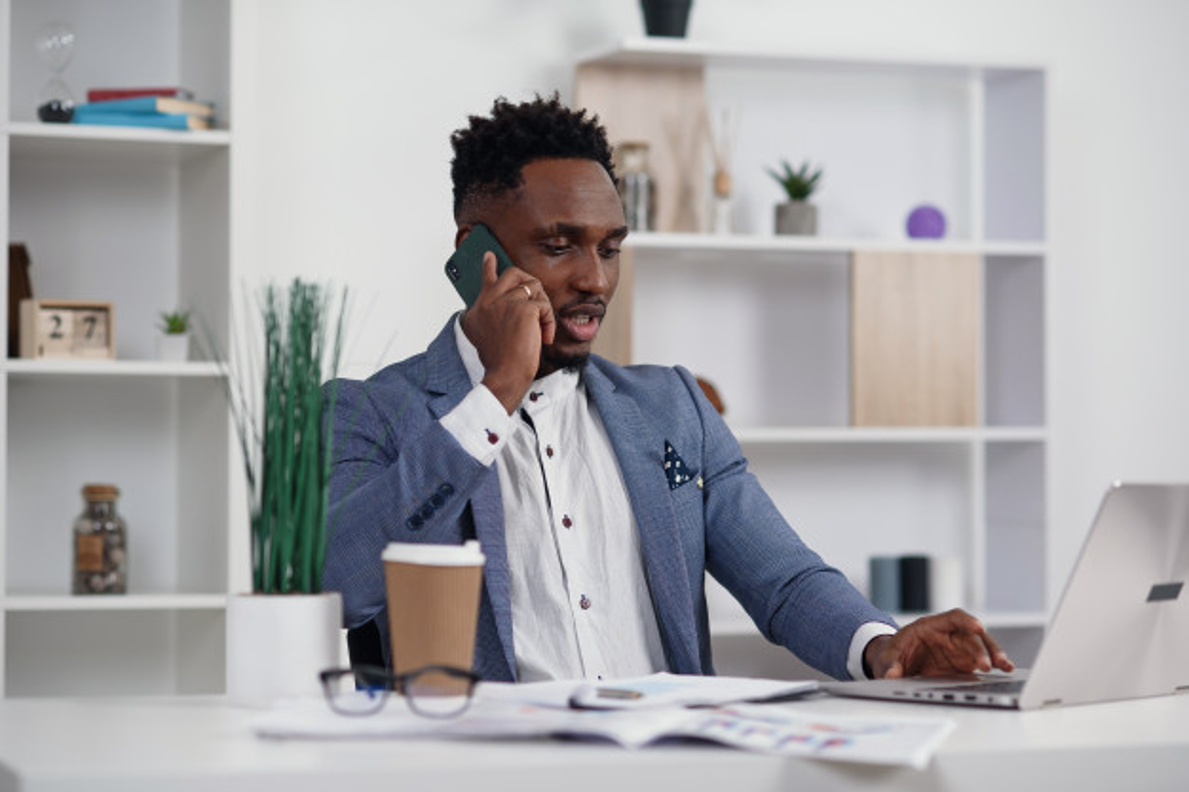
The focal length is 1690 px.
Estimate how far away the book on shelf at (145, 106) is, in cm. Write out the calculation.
Endpoints: (76, 106), (212, 113)
True size ≈ 28.7 cm
Apparent size = sqrt((212 - 76)^2 + (113 - 106)^2) = 136 px
Distance = focal length * true size / apparent size = 1690 * 28.7 / 136 = 356.6 cm
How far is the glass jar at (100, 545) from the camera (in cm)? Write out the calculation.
Endpoints: (101, 484), (99, 594)
True size ≈ 23.1 cm
Apparent size = sqrt((101 - 99)^2 + (594 - 484)^2) = 110 px
Distance = focal length * true size / apparent size = 1690 * 23.1 / 110 = 354.9 cm
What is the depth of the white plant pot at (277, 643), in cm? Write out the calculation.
Endpoints: (225, 649), (343, 649)
True size ≈ 9.8 cm
Apparent size = 343 - 225 = 118 px
Distance = focal length * true size / apparent size = 1690 * 9.8 / 118 = 140.4 cm
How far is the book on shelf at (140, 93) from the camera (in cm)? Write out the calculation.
Endpoints: (85, 95), (192, 92)
True size ≈ 22.6 cm
Apparent size = sqrt((192 - 85)^2 + (95 - 92)^2) = 107 px
Distance = focal length * true size / apparent size = 1690 * 22.6 / 107 = 357.0 cm
